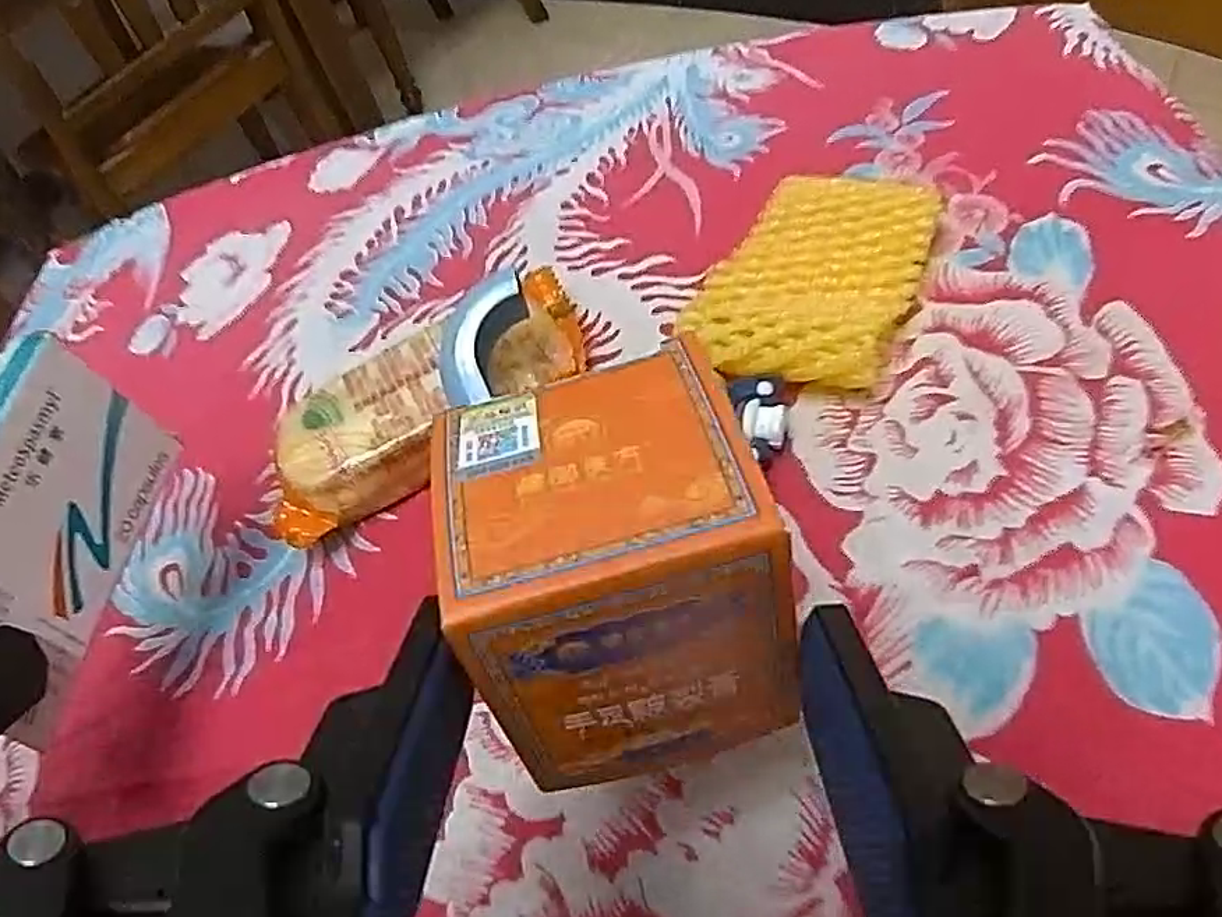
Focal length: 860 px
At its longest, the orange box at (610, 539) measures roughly 0.061m.
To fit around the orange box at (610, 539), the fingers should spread 0.042m.
